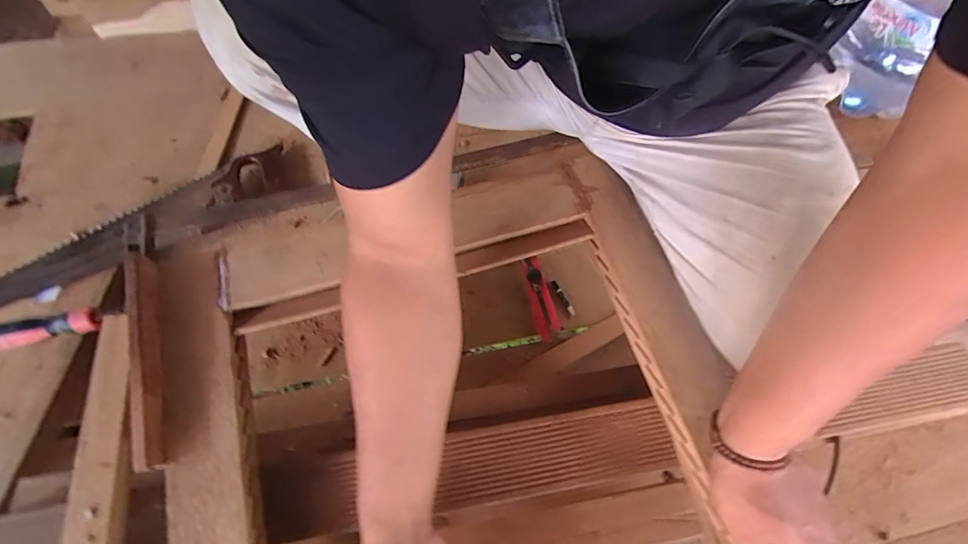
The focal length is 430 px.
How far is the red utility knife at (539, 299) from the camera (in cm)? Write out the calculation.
Edges: (527, 258), (551, 340)
True span across the view ≈ 12.9 cm
Span in pixels = √((551 - 527)² + (340 - 258)²) = 85 px
Depth = focal length × true span / span in pixels = 430 × 12.9 / 85 = 65.3 cm
